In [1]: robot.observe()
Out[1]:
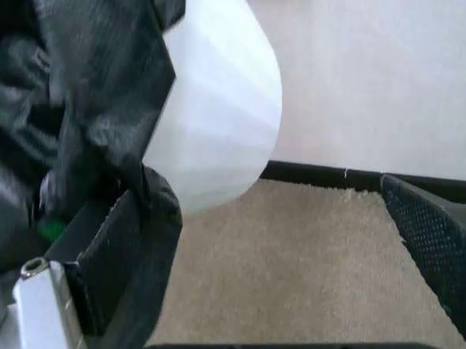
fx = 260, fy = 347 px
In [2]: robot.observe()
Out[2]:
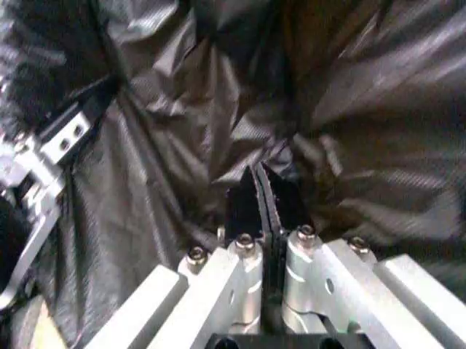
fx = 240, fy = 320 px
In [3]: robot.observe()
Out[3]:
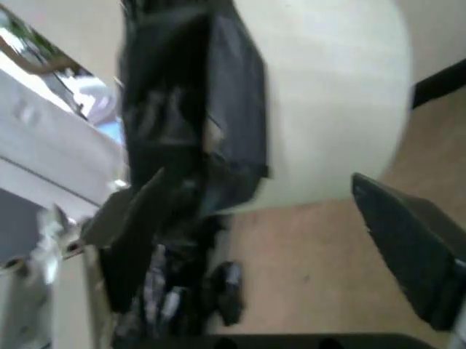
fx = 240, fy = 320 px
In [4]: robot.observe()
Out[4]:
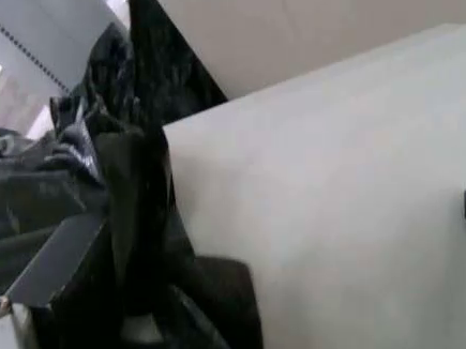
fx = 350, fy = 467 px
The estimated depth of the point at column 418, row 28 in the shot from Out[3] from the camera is 462 millimeters.
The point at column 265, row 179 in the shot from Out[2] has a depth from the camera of 123 millimeters.
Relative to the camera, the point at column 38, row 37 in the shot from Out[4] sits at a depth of 1228 millimeters.
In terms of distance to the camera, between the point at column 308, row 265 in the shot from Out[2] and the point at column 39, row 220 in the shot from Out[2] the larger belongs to the point at column 39, row 220 in the shot from Out[2].
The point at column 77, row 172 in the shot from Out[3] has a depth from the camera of 1213 millimeters.
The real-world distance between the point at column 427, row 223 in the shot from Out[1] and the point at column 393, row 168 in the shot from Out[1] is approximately 563 millimeters.
